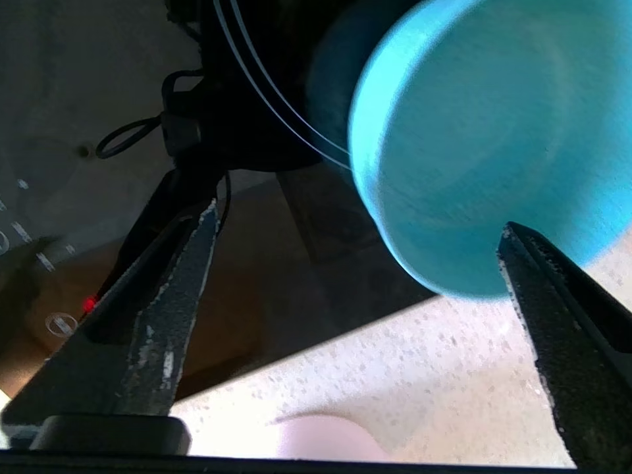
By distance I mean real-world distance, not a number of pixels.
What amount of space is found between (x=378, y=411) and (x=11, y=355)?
0.697 ft

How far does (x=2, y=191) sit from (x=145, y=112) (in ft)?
0.208

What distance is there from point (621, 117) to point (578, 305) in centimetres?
12.2

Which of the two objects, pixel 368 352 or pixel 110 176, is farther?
pixel 368 352

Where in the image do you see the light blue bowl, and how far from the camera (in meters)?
[517, 131], 0.186 meters

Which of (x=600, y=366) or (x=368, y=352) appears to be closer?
(x=600, y=366)

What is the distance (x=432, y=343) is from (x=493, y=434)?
0.435ft

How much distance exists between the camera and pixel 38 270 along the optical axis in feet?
0.599

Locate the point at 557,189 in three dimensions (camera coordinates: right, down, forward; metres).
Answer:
(0.103, -0.020, 0.182)

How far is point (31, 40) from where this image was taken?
0.147 meters

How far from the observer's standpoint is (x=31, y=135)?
15.9 centimetres

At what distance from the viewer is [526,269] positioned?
0.100 meters

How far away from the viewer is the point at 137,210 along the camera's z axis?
0.184 m

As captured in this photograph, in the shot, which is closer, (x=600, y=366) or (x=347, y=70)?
(x=600, y=366)

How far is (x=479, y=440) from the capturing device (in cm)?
33.7

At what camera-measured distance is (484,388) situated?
1.010 feet

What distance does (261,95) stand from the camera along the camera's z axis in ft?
0.560

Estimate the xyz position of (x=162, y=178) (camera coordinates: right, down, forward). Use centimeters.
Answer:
(-6.4, -2.4, 18.0)
